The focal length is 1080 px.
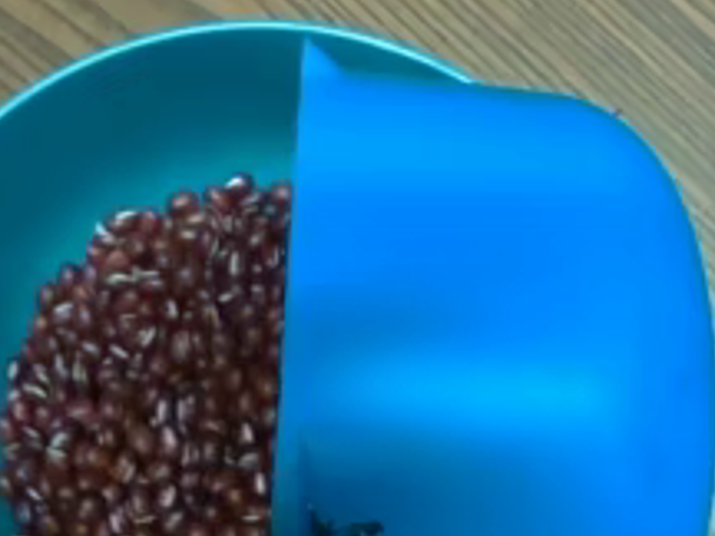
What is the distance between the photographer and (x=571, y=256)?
0.362 ft

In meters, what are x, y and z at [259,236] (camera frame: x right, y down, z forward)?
(-0.024, -0.008, 0.264)

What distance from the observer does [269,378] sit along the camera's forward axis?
25.5cm

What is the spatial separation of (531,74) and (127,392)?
157 mm

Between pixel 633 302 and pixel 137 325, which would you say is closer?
pixel 633 302

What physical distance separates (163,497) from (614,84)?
0.18 meters

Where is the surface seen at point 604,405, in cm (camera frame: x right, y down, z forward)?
(2.4, 1.3, 10.7)

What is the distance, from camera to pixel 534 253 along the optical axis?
4.32 inches

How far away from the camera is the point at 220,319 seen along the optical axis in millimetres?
258

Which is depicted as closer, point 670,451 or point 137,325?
point 670,451

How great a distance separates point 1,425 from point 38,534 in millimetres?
27

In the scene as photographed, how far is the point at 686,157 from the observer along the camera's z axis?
0.32m

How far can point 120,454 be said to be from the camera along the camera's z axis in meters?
0.25

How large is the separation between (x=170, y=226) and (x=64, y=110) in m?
0.05

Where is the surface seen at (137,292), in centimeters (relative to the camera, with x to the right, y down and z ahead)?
(-5.4, 0.6, 25.9)

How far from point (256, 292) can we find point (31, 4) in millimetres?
137

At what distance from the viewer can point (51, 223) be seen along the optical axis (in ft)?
0.83

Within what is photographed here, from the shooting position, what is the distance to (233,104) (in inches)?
9.66

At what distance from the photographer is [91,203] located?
0.844 ft

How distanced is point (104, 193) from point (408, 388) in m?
0.17
